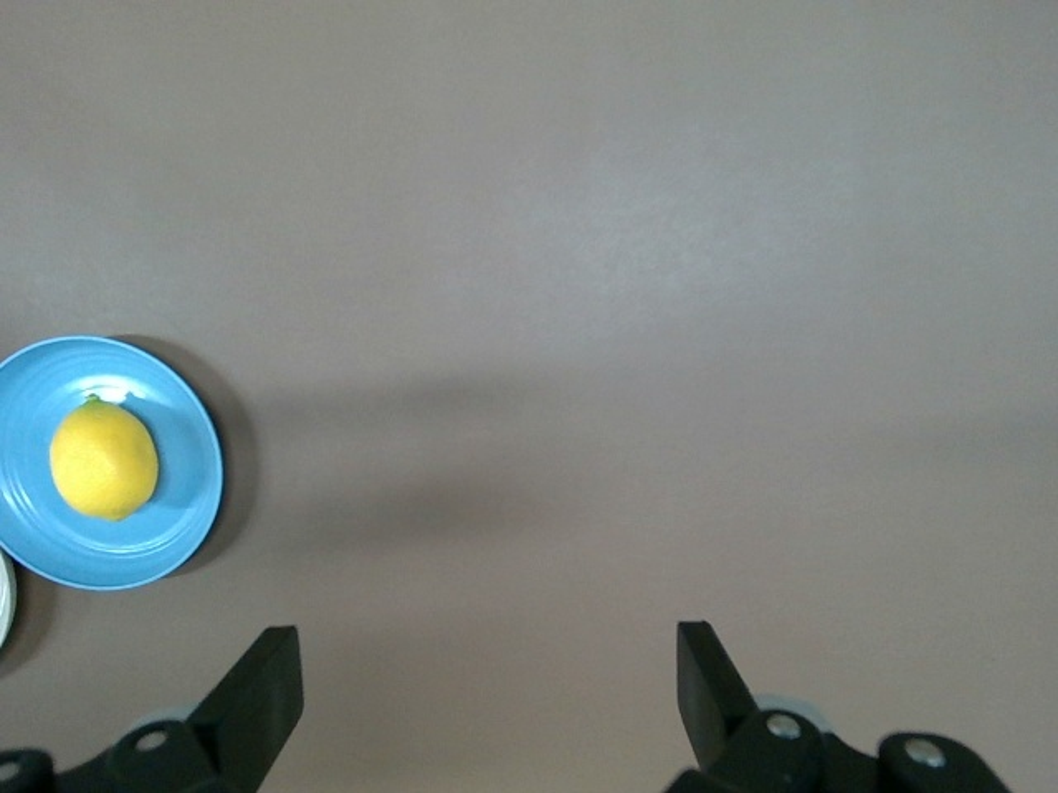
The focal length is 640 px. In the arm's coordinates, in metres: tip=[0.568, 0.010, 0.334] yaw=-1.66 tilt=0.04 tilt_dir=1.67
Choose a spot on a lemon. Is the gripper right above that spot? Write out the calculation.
Lemon: pixel (104, 461)
Spot straight below the gripper: (530, 423)
Offset right in the picture ~ -0.297 m
Offset up in the picture ~ -0.016 m
Picture right, in the arm's axes = (cos(yaw), sin(yaw)) = (cos(-1.66), sin(-1.66)) = (-0.089, -0.996)
Picture up, in the arm's axes = (-sin(yaw), cos(yaw)) = (0.996, -0.089)
Move = offset right * picture right + offset up * picture up = -0.297 * (-0.089, -0.996) + (-0.016) * (0.996, -0.089) = (0.010, 0.297) m
Target = tip + move = (0.568, 0.010) + (0.010, 0.297) = (0.578, 0.307) m
Distance to move = sqrt(0.010**2 + 0.297**2) = 0.297 m
Lined up (within 0.02 m)? 0.297 >= 0.02, so no
